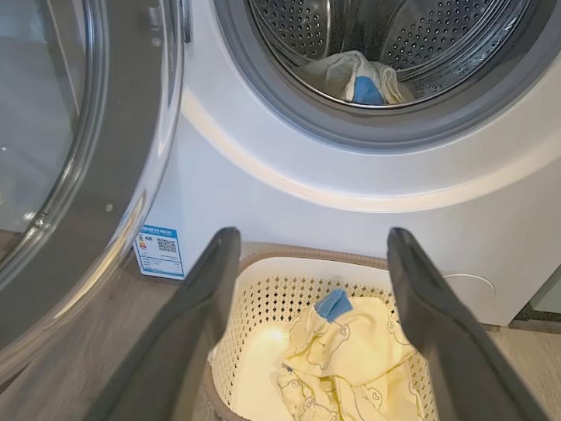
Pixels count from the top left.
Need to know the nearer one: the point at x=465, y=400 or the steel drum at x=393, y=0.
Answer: point at x=465, y=400
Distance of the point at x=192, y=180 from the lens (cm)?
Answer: 47.8
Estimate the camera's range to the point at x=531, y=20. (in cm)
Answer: 32.2
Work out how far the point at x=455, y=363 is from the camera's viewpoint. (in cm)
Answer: 7.0
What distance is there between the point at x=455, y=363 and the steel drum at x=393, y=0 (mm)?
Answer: 656
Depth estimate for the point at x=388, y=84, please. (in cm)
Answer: 48.2
